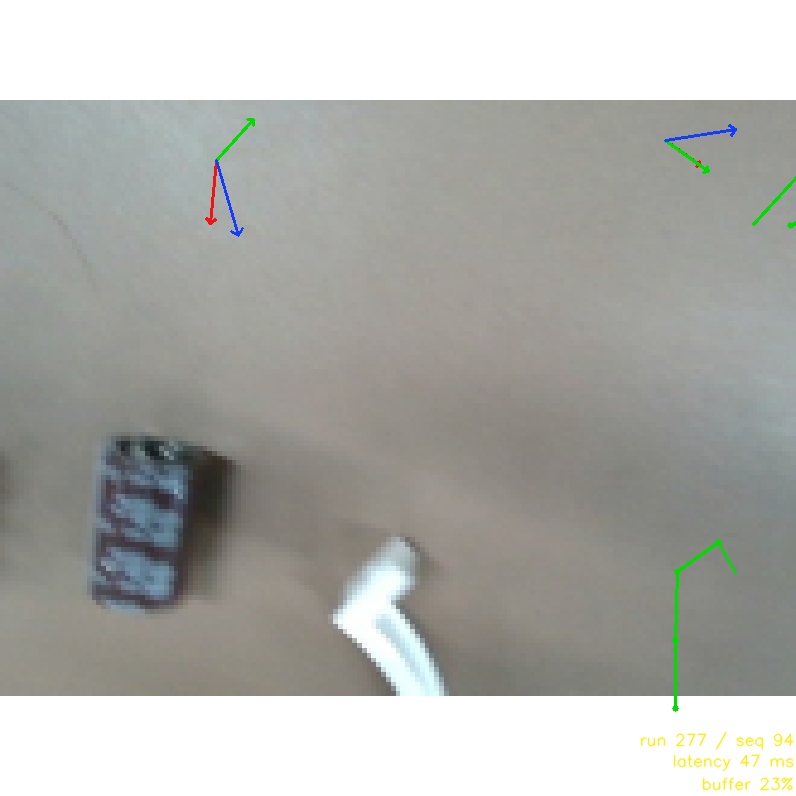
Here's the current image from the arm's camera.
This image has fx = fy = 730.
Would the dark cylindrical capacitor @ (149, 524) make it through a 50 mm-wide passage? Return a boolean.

True

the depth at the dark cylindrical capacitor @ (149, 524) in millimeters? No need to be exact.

Around 204 mm

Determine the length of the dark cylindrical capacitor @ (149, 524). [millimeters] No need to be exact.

Around 51 mm

